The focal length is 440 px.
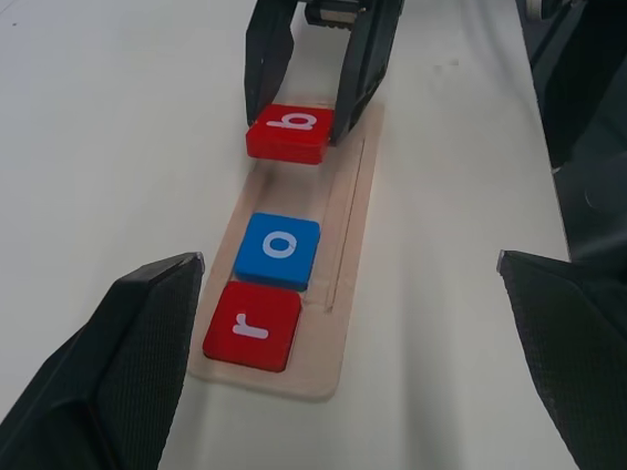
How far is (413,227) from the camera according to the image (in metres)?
0.196

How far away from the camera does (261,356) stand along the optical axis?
0.155m

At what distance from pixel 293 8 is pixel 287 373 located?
167 millimetres

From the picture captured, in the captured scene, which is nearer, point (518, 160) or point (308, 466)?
point (308, 466)

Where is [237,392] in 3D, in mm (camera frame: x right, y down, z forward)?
(-27, 56, 157)

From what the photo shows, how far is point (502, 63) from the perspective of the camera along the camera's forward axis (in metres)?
0.266

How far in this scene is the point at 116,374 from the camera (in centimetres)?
6.4

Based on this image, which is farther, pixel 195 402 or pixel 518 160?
pixel 518 160

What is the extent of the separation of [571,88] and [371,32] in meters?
1.029

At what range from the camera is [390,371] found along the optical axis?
16.0 cm

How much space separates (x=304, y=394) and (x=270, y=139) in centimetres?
9.5

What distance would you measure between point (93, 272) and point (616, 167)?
41.5 cm

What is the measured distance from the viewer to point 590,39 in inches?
36.16

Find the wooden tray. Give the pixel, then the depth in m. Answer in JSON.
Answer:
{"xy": [350, 198], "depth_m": 0.202}

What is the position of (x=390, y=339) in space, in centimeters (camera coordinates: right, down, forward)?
(2.9, 4.0, 16.7)

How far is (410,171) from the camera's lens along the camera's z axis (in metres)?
0.216

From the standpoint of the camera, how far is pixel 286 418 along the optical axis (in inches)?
5.97

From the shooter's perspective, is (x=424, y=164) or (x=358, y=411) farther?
(x=424, y=164)
